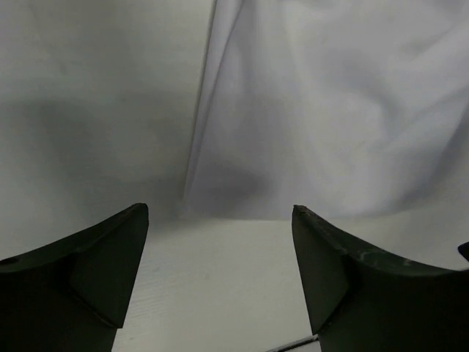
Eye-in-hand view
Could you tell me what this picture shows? It's a dim, slightly blurry view of a pale cloth with soft folds lying on a light surface, with two dark gripper fingers at the bottom.
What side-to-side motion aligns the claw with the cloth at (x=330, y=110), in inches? 2.8 inches to the right
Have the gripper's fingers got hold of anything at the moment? No, the gripper's fingers are apart with nothing held between them.
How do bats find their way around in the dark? Many bats make high-pitched calls and listen for the echoes.
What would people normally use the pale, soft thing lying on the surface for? A cloth like that is normally used for wiping, drying or covering things.
